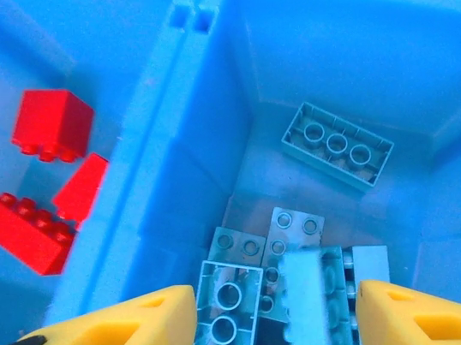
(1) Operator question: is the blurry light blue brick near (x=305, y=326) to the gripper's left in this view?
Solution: No.
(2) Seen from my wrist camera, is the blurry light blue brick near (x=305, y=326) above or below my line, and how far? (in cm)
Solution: Down 5.5 centimetres.
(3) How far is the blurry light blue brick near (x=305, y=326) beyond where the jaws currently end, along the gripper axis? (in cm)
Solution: Approx. 3.6 centimetres.
